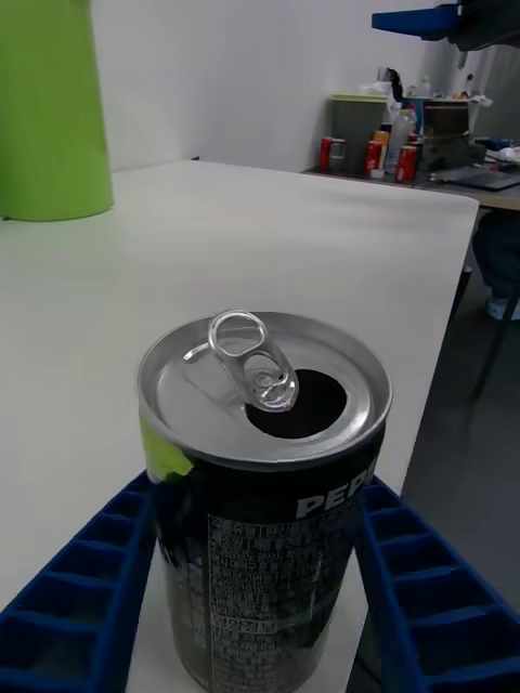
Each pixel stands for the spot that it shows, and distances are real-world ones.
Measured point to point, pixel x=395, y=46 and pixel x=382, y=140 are 91.5 cm apart.
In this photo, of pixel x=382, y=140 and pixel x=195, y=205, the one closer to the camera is pixel x=195, y=205.
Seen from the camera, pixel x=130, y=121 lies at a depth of 77.7 cm.
